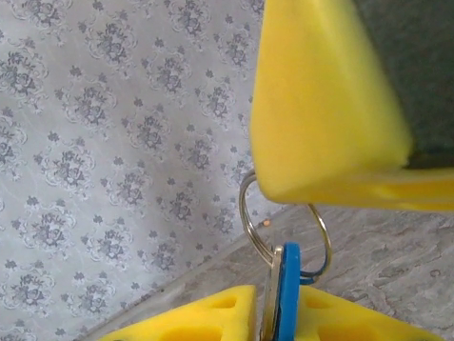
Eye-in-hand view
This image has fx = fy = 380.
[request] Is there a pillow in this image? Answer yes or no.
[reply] No.
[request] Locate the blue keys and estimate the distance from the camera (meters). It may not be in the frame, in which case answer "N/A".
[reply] [285, 316], 0.070 m
